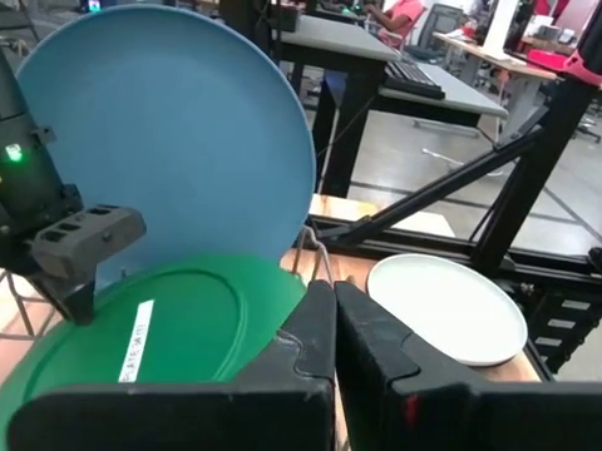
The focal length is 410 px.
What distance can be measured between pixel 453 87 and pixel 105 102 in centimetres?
109.4

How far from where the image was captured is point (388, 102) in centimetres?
105.3

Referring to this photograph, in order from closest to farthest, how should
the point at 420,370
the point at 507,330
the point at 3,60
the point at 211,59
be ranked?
the point at 420,370 → the point at 3,60 → the point at 211,59 → the point at 507,330

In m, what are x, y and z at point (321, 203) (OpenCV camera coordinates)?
(0.037, -0.040, 0.736)

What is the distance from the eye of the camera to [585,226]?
2.808 meters

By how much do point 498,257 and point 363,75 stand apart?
594mm

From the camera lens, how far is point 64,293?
24.3cm

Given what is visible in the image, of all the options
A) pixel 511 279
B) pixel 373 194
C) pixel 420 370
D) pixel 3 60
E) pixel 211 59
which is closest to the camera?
pixel 420 370

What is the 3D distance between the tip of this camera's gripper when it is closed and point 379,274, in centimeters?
45.6

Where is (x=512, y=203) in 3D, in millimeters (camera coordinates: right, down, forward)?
(301, -31, 576)

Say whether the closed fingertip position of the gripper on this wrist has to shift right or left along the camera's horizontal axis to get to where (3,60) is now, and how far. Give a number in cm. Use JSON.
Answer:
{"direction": "left", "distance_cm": 17.4}

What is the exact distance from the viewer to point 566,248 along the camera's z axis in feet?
8.123

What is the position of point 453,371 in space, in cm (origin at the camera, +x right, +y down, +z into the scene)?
(2.3, 2.2, 6.1)

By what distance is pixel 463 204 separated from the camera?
2.851 meters

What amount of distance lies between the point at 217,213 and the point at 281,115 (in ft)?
0.338

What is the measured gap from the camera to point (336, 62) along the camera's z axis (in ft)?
3.249

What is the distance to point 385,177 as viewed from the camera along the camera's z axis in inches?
113.51

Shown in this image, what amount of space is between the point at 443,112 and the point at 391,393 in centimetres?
111.6

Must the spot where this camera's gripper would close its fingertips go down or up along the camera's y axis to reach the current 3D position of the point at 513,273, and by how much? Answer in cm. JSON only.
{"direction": "down", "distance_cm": 6.1}

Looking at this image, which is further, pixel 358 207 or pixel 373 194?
pixel 373 194

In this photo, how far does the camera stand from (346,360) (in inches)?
3.41

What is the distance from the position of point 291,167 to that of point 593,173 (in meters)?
4.471

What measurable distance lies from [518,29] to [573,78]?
3.219m

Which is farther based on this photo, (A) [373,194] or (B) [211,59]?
(A) [373,194]

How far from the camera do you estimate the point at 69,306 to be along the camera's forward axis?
247mm

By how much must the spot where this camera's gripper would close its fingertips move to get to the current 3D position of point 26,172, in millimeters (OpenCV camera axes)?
(-173, -52, 130)

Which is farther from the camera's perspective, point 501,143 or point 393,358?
point 501,143
